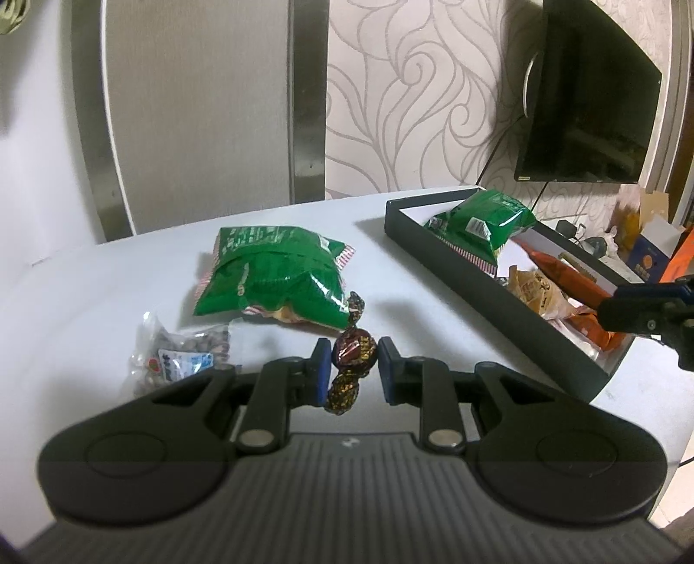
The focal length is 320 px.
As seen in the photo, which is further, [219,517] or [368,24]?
[368,24]

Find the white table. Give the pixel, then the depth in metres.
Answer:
[109,304], 0.253 metres

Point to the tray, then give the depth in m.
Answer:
(456, 265), 0.288 m

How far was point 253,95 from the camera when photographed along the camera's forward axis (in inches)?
15.56

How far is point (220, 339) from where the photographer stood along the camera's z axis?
20.3cm

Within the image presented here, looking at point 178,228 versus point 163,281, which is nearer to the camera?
point 163,281

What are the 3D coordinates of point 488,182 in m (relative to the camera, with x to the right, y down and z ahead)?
(0.331, -0.207, 0.717)

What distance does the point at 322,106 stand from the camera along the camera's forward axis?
17.01 inches

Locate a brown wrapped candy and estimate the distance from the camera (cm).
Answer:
(352, 354), 13.2 cm

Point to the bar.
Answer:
(564,273)

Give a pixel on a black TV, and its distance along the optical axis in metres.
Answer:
[586,96], 0.563 metres

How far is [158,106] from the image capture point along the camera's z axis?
348 millimetres

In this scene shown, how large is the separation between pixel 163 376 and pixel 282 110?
0.389 m

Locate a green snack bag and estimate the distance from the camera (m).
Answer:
(273,273), 0.222 m

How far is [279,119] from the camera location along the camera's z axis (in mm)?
430

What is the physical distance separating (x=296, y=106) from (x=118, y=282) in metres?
0.333

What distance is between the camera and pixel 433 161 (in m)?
0.631

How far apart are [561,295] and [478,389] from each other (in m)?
0.222

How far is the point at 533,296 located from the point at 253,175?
41.3 cm

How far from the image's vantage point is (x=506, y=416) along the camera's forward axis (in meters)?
0.063

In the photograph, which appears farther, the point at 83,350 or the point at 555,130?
the point at 555,130

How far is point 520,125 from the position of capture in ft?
2.131

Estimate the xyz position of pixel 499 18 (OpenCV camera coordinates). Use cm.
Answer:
(31.3, -52.9, 47.6)
